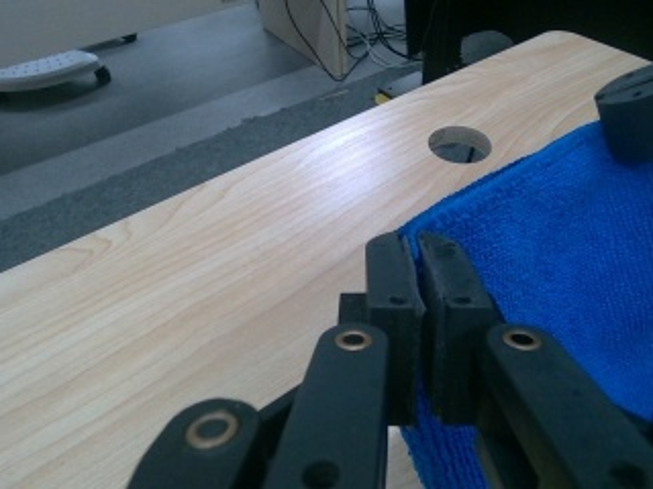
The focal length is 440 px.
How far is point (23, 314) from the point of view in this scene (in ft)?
0.86

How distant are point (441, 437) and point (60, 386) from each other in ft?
0.69

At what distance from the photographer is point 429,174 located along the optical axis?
0.32 metres

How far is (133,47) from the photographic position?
181.2cm

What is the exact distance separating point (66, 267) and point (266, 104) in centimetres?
129.5

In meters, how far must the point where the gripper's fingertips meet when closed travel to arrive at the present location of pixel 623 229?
0.09

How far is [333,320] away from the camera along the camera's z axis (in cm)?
24.2

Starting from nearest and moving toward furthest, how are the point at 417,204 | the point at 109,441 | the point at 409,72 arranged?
the point at 109,441 < the point at 417,204 < the point at 409,72

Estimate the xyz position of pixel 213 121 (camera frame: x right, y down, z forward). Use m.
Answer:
(-0.355, -0.392, 1.436)

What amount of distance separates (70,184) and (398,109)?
1.18m

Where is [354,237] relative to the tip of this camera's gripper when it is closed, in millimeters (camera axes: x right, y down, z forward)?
(-1, -12, 170)

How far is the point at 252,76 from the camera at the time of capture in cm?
161.5

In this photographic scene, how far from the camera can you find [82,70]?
61.47 inches

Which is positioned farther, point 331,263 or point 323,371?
point 331,263

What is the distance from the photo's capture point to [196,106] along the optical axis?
4.931 ft

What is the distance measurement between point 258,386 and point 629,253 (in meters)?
0.17

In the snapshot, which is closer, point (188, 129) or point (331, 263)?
point (331, 263)

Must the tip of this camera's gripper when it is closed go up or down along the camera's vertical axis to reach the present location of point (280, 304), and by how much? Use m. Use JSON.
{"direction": "down", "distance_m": 0.026}

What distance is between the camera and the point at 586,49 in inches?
17.03

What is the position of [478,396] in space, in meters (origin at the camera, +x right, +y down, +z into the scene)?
(0.026, 0.026, 0.073)

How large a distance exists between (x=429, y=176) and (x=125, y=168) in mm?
1191

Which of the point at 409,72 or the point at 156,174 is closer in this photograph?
the point at 156,174

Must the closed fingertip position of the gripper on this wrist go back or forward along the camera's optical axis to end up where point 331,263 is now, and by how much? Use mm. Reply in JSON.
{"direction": "forward", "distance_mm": 157}

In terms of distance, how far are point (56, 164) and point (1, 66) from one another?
12.38 inches

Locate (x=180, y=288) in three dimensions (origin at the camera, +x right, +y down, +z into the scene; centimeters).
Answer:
(-8.4, 2.6, 26.6)

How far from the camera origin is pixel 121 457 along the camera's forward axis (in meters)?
0.20

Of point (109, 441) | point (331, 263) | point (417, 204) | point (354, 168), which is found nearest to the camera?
point (109, 441)
